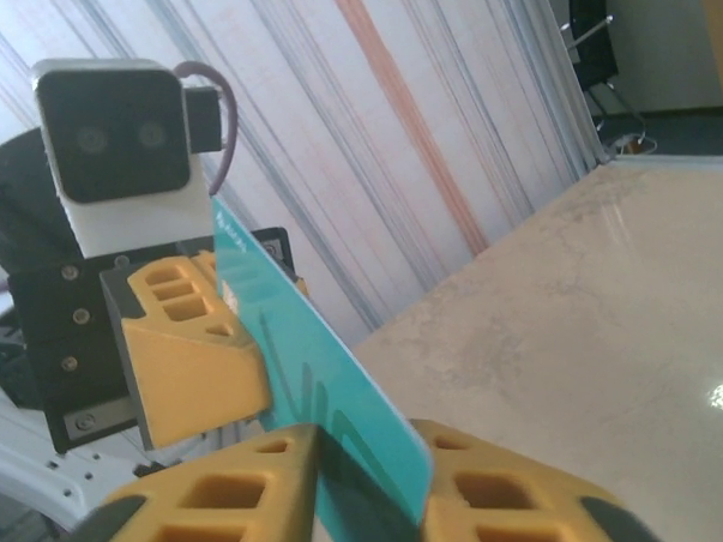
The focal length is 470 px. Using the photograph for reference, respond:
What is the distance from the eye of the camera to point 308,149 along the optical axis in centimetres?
69.9

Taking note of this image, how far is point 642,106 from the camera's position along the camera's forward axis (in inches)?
101.78

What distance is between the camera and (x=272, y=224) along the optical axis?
0.712 m

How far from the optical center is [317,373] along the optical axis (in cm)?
8.6

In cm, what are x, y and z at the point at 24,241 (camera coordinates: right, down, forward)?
(-15.5, -1.4, 21.5)

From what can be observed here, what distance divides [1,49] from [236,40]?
0.904ft

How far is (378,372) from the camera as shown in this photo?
638mm

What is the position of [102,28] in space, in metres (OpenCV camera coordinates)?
(-0.323, -0.303, 0.583)

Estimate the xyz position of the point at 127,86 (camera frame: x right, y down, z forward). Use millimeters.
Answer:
(-75, -59, 151)

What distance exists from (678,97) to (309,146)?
2449mm

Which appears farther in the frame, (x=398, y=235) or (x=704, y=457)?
(x=398, y=235)

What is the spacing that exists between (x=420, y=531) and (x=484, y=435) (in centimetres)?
42.9

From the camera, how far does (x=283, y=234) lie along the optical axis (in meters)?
0.210

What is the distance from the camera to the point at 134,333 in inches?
4.54

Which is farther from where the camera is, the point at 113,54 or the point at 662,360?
the point at 113,54

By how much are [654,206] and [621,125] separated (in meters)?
2.540

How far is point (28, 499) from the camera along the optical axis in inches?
15.06

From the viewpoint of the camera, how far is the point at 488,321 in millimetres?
598

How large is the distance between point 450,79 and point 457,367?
1.456 feet

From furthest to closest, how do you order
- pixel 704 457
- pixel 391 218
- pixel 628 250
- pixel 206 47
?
pixel 391 218
pixel 206 47
pixel 628 250
pixel 704 457

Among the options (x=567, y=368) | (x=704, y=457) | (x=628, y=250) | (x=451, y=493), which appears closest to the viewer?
(x=451, y=493)

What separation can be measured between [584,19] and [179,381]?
9.128 feet

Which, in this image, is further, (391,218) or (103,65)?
(391,218)
